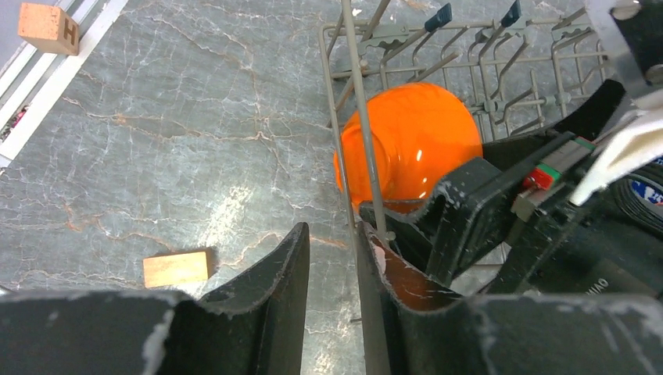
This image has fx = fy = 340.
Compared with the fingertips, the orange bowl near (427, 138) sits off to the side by 60 millimeters right.
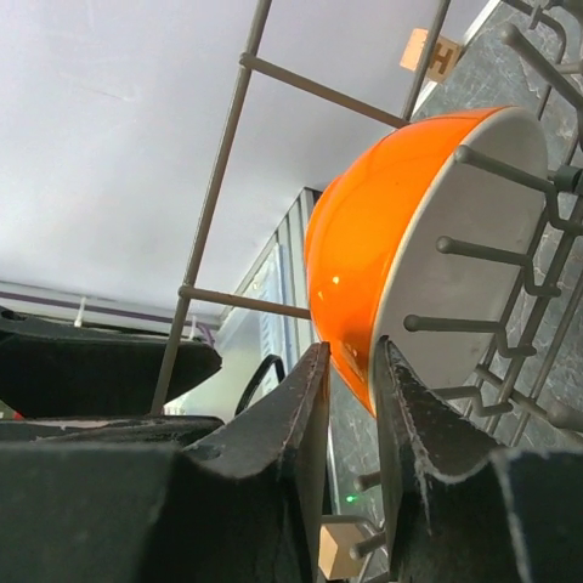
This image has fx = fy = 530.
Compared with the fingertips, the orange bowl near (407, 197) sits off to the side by 15 millimeters right.
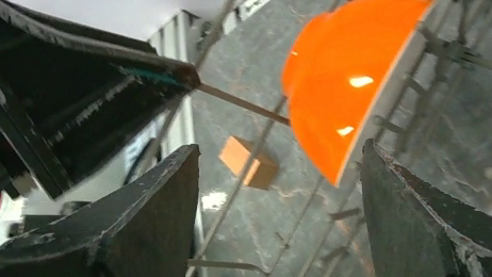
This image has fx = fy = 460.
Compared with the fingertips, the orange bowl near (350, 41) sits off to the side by 35 millimeters right.
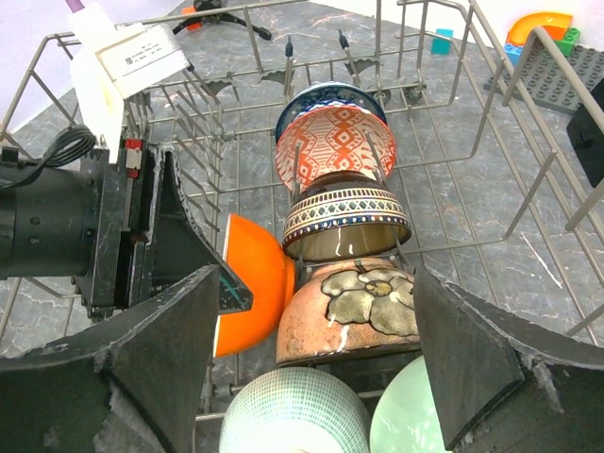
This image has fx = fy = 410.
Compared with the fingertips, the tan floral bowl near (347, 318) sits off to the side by 19 millimeters right.
